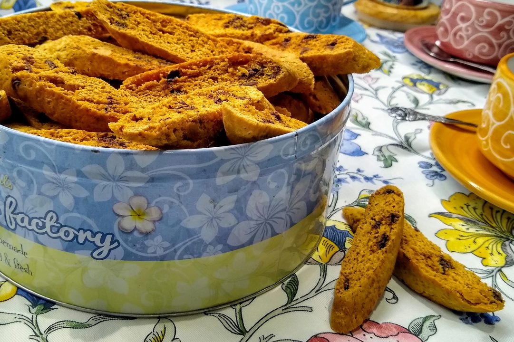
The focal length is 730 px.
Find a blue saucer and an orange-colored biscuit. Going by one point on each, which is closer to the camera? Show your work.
Blue saucer: at (340, 29), depth ≈ 57.3 cm
Orange-colored biscuit: at (212, 77), depth ≈ 31.9 cm
Compare the depths: 31.9 < 57.3
Closer: orange-colored biscuit
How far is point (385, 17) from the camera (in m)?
0.639
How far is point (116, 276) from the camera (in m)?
0.292
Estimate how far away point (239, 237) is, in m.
0.296
